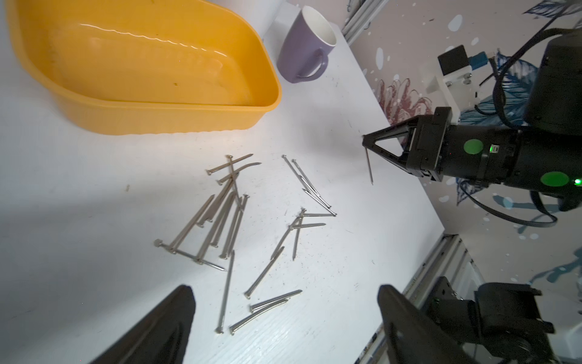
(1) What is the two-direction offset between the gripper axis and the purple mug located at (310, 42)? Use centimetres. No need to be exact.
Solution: right by 4 and up by 12
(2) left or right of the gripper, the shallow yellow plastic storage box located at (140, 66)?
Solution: left
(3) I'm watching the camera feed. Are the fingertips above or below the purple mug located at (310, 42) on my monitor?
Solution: below
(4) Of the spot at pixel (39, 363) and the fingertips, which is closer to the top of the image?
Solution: the fingertips
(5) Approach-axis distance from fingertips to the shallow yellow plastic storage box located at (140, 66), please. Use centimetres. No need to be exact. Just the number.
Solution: 22
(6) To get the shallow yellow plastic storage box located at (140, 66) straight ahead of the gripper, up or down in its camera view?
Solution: up
